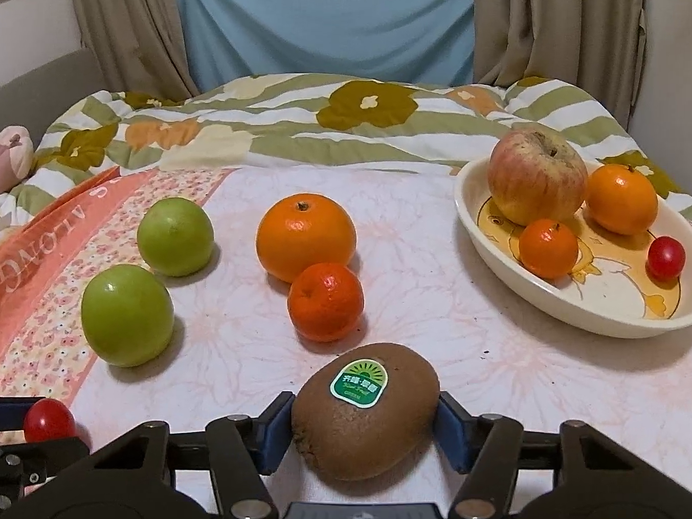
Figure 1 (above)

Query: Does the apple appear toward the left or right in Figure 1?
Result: right
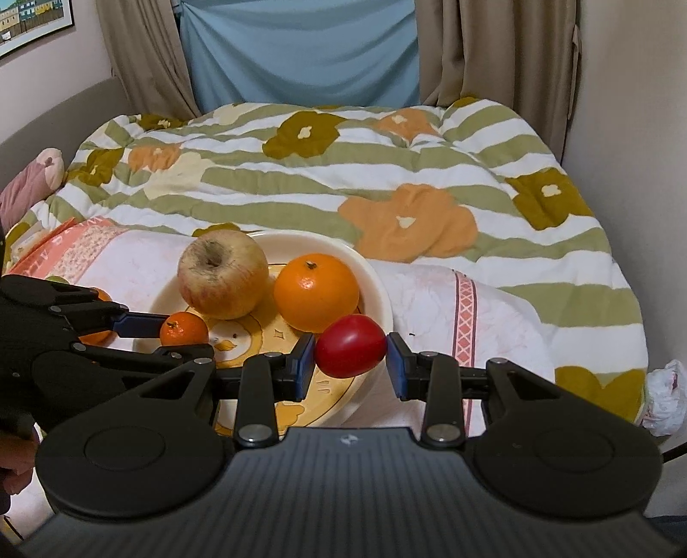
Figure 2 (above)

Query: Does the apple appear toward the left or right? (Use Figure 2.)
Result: left
